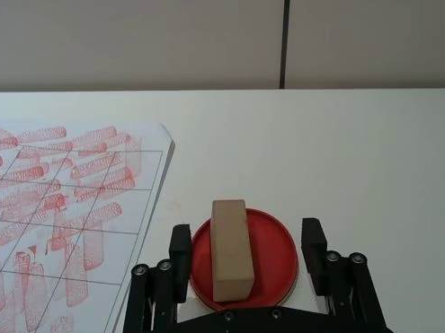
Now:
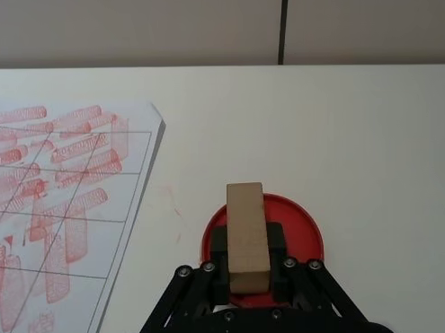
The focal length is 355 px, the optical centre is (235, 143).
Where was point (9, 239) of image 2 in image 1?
[33, 248]
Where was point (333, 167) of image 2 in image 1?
[329, 184]
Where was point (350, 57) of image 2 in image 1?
[346, 82]
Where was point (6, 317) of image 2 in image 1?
[31, 318]
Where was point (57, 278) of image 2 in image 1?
[76, 284]
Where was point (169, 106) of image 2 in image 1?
[178, 127]
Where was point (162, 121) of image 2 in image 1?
[172, 141]
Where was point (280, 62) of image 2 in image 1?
[282, 86]
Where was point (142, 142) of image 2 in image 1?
[153, 160]
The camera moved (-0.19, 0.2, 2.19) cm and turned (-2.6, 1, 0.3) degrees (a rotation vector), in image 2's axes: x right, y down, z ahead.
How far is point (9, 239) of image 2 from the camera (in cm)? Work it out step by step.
In image 1: (33, 248)
Lens distortion: small
Without the rotation = (33, 248) rotated by (2.6, -1, -0.3) degrees = (28, 233)
Shift in x = 28 − 9 = 19 px
Pixels from centre = 28 − 235 = -207 px
Depth = (focal length × move right − pixels from centre × move ahead) ÷ shift = (355 × (-0.19) − (-207) × 2.19) ÷ 19 = (-67.45 − (-453.33)) ÷ 19 = 385.88 ÷ 19 = 20.3 cm
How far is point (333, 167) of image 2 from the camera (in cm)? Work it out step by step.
In image 1: (329, 184)
Lens distortion: small
Without the rotation = (329, 184) rotated by (2.6, -1, -0.3) degrees = (322, 167)
Shift in x = 322 − 333 = -11 px
Pixels from centre = 322 − 235 = 87 px
Depth = (focal length × move right − pixels from centre × move ahead) ÷ shift = (355 × (-0.19) − 87 × 2.19) ÷ (-11) = (-67.45 − 190.53) ÷ (-11) = -257.98 ÷ (-11) = 23.5 cm
